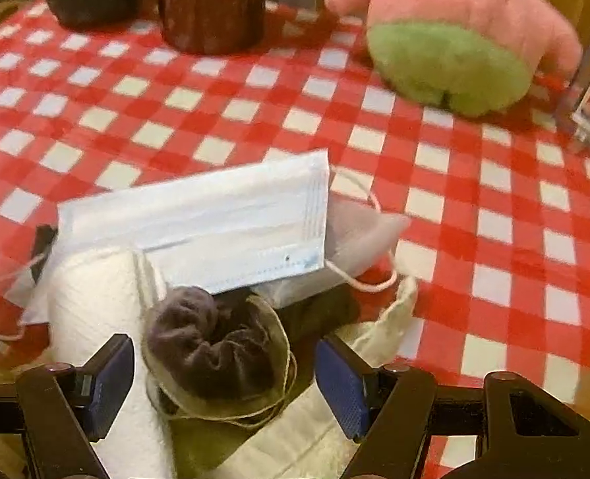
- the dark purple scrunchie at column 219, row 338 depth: 0.171 meters
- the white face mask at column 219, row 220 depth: 0.240 meters
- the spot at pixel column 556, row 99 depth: 0.459 meters
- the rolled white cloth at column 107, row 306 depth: 0.189 meters
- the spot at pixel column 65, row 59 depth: 0.445 meters
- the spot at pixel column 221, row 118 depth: 0.396 meters
